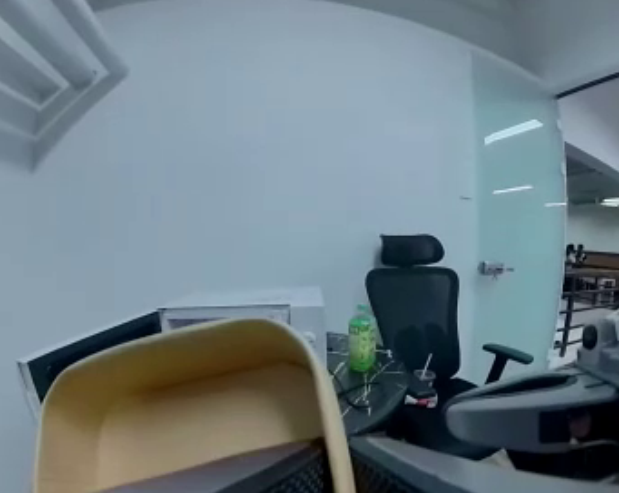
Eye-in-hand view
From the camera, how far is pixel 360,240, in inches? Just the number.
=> 53.4
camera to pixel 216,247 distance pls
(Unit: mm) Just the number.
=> 1254
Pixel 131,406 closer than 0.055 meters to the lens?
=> no
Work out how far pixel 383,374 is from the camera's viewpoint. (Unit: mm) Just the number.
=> 747
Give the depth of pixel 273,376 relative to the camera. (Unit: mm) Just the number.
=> 124
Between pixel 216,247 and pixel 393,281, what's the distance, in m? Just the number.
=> 0.819
